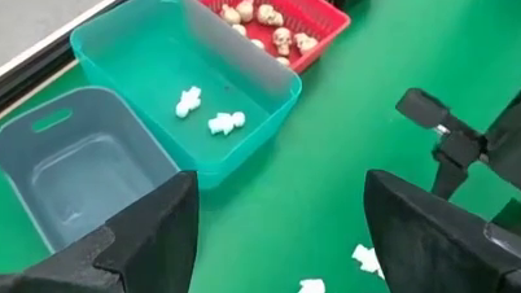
Q: Assuming x increases rightward, does the teal bin seen at x=157, y=48 have a larger x-coordinate than the image's centre pixel?
A: no
Q: Sliding the grey bin seen at x=82, y=160 straight sideways out of the frame, which way is the shorter trip, left or right?
A: left
Q: With 12 o'clock as straight ahead, which is closer to the direction of the grey bin seen at x=82, y=160 for a viewer in front of the camera looking back at it: 9 o'clock or 3 o'clock?
A: 3 o'clock
